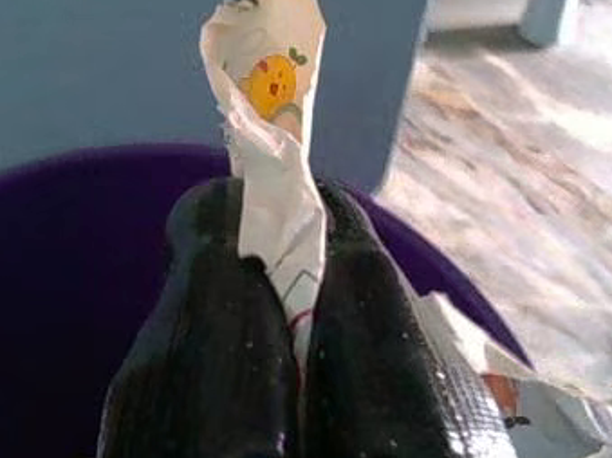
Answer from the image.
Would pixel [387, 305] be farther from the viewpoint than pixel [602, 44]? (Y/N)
N
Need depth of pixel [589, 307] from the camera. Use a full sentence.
Pixel [589, 307] is at a depth of 40.1 inches.
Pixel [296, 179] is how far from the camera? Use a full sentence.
Pixel [296, 179] sits 3.0 inches from the camera.
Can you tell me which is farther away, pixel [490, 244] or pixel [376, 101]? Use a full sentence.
For pixel [490, 244] versus pixel [376, 101], the deeper object is pixel [490, 244].
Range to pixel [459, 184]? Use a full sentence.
From where the picture was taken, pixel [459, 184] is about 44.2 inches away.
